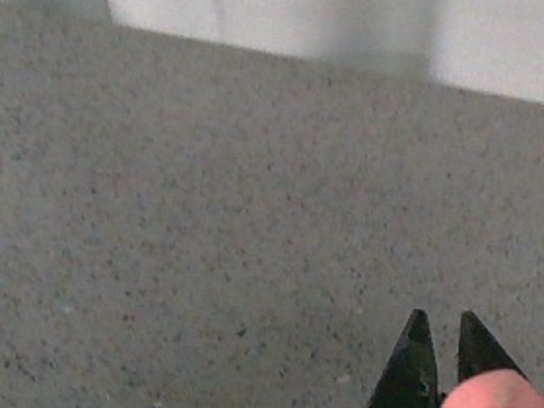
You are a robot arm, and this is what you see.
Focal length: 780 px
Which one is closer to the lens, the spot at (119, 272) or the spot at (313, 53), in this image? spot at (119, 272)
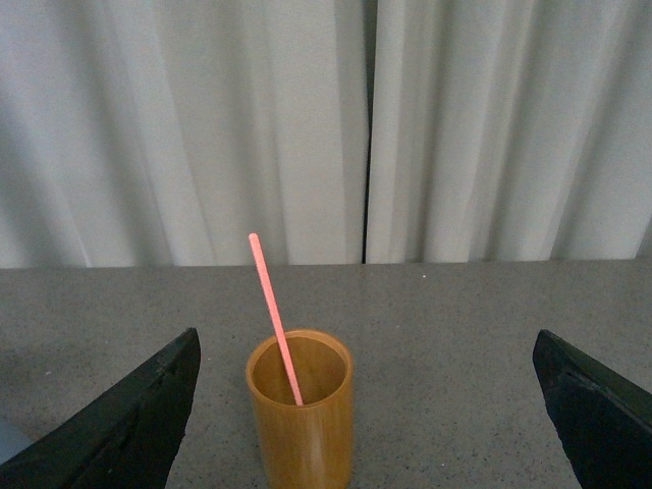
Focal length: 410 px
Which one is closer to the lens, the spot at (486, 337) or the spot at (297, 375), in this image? spot at (297, 375)
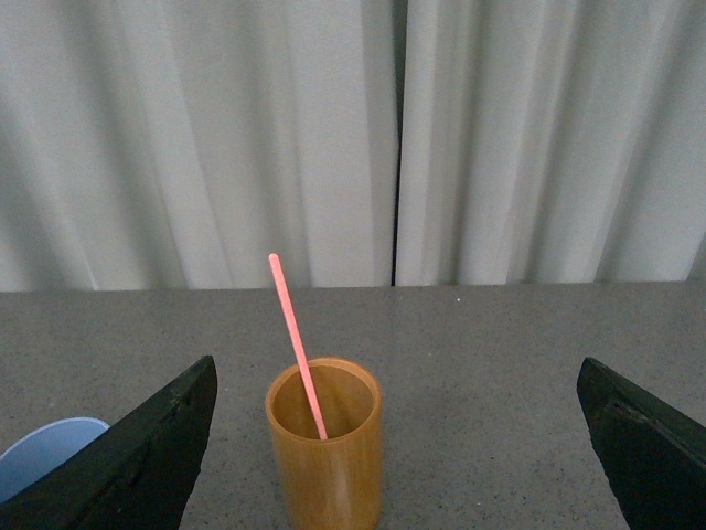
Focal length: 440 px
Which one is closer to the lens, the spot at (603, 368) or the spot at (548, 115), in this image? spot at (603, 368)
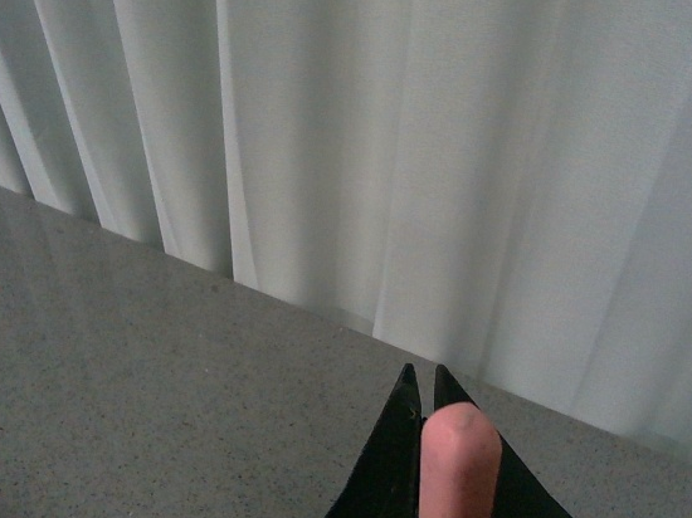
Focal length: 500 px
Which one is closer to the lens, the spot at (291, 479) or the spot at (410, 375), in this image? spot at (410, 375)
